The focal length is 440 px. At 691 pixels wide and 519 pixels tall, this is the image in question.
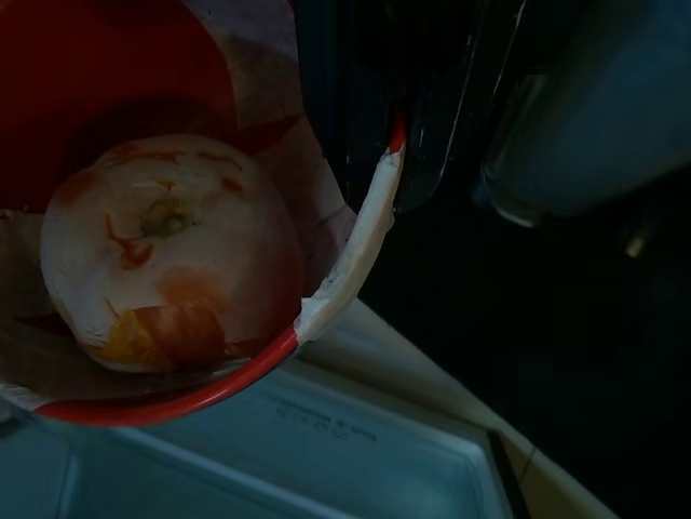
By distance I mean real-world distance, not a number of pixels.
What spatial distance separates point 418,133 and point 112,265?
0.238 feet

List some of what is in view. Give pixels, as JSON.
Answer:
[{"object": "red bowl", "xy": [216, 380]}]

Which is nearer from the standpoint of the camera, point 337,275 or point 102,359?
point 337,275

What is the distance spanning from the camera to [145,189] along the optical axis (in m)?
0.10

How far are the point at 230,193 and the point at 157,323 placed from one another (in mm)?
35

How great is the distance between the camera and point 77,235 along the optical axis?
102 millimetres

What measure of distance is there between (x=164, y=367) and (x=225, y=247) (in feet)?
0.10

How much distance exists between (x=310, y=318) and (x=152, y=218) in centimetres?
5.0

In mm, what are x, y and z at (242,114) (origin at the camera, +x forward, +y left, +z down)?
(148, 35, -47)

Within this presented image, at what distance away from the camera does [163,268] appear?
9.5cm

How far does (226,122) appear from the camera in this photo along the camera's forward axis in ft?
0.49

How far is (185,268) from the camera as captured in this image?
95 millimetres

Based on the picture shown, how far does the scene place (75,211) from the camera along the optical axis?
0.10 metres

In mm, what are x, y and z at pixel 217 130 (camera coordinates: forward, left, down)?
(151, 44, -43)

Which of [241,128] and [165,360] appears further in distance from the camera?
[241,128]

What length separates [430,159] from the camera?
0.234 ft

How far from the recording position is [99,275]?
0.322 feet

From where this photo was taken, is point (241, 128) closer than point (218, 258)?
No
